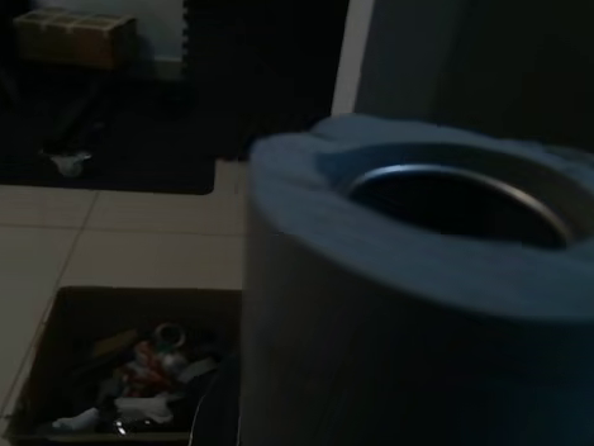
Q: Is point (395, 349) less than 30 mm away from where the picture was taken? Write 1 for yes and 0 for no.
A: 0
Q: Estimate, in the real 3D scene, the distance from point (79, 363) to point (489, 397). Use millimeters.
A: 950
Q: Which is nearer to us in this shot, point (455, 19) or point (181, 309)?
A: point (455, 19)
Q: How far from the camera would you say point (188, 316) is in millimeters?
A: 920
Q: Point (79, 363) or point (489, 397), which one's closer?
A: point (489, 397)
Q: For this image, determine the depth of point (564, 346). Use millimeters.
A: 62
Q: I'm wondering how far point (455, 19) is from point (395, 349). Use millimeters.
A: 653
